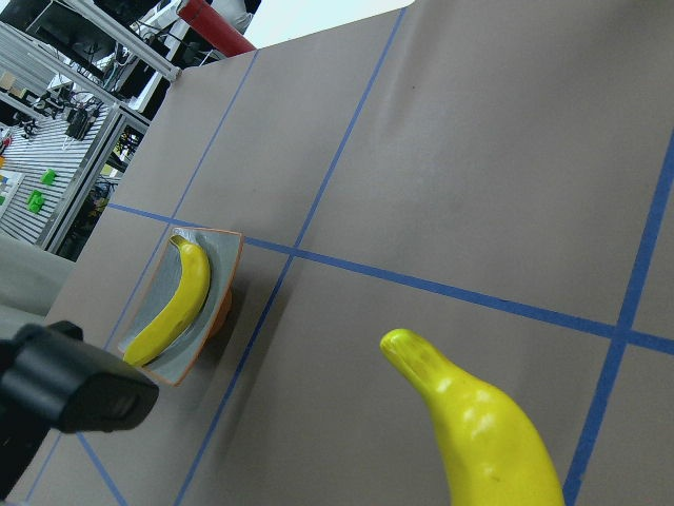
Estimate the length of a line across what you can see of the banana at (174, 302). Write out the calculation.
Physical span ≈ 16.6 cm
Opposite edges: (152, 359), (197, 245)
Span in pixels = √((197 - 152)² + (359 - 245)²) = 123 px
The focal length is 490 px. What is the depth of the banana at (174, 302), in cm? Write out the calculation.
Distance from the camera = focal length × physical span / span in pixels = 490 × 16.6 / 123 = 66.1 cm
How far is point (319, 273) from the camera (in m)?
0.595
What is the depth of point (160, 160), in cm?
112.3
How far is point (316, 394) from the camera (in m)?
0.518
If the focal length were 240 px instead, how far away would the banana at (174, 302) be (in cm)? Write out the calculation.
Distance from the camera = focal length × physical span / span in pixels = 240 × 16.6 / 123 = 32.4 cm
